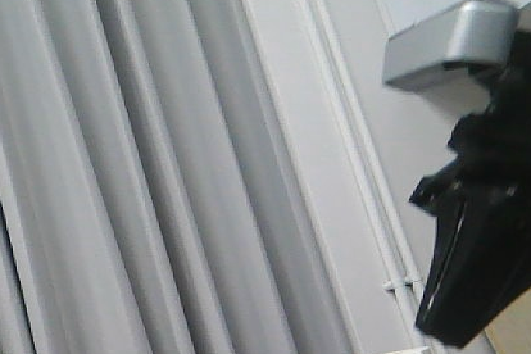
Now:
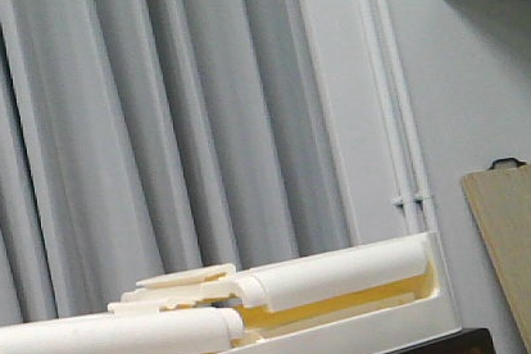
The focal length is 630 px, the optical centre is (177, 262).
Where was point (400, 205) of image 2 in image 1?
[391, 290]
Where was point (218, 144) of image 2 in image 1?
[206, 243]
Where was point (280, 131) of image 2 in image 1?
[265, 226]
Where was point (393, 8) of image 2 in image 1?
[363, 102]
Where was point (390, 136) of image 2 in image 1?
[374, 223]
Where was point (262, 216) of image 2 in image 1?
[255, 311]
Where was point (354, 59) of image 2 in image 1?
[331, 153]
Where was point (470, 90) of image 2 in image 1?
hidden
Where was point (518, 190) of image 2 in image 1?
hidden
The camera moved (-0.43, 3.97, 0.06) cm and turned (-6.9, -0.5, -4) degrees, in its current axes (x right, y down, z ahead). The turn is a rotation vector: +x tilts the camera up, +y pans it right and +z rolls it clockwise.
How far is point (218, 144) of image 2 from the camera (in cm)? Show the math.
Match in image 1: (206, 243)
Lens distortion: small
With the camera's turn undone = (206, 243) rotated by (6.9, 0.5, 4) degrees = (216, 169)
Parallax in y = 169 - 144 = 25 px
Pixels from centre = 169 - 262 = -93 px
Depth = (focal length * move down - pixels from centre * move ahead) / parallax = (630 * 3.97 - (-93) * 0.06) / 25 = (2501.1 - (-5.58)) / 25 = 2506.68 / 25 = 100.3 cm
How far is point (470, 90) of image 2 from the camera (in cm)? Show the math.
Match in image 1: hidden, so can't triangulate
Depth by eye ≈ 120.3 cm
